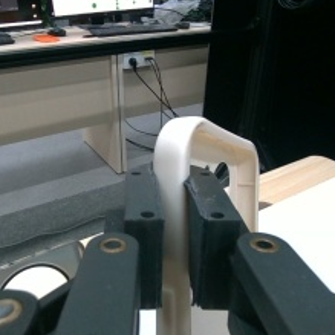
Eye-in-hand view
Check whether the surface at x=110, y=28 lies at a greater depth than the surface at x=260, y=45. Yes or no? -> yes
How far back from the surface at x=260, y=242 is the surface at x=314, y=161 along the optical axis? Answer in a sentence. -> Depth difference is 2.0 feet.
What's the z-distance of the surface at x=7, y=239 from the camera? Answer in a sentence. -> It's about 4.7 feet away.
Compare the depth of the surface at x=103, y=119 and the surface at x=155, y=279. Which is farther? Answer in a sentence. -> That would be the surface at x=103, y=119.
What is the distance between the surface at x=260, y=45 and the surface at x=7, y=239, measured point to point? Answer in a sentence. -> The distance is about 4.5 feet.
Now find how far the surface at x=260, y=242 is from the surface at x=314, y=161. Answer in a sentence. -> It comes to 2.2 feet.
